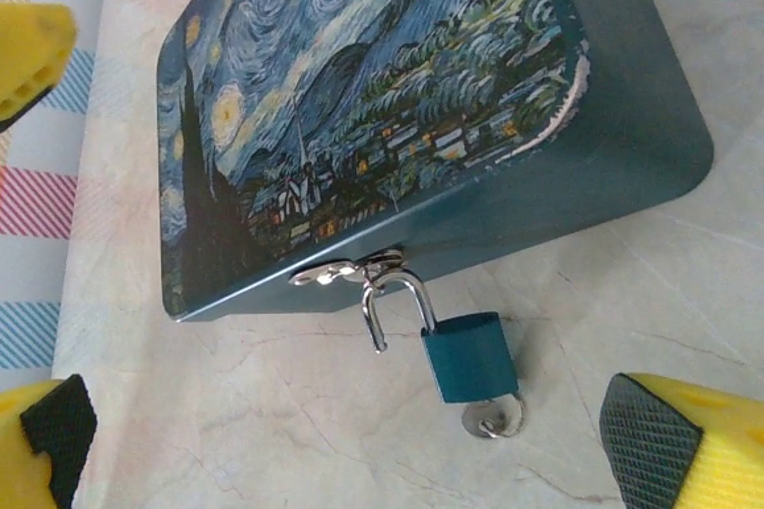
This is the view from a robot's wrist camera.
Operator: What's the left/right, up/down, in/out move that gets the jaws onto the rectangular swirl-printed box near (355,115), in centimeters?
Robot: right by 0.3 centimetres, then up by 3.8 centimetres, then forward by 5.3 centimetres
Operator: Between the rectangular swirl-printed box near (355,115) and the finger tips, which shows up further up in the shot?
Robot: the rectangular swirl-printed box near (355,115)
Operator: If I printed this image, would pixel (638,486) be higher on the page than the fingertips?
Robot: no
